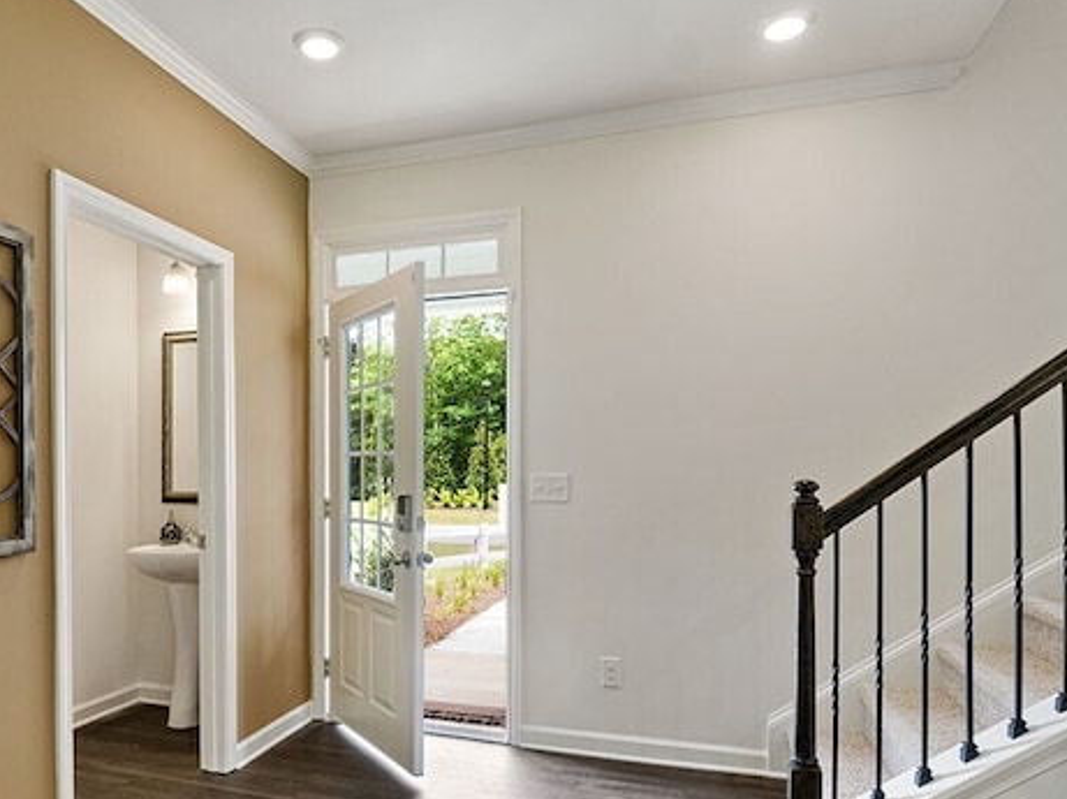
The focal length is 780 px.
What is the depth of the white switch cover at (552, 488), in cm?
337.5
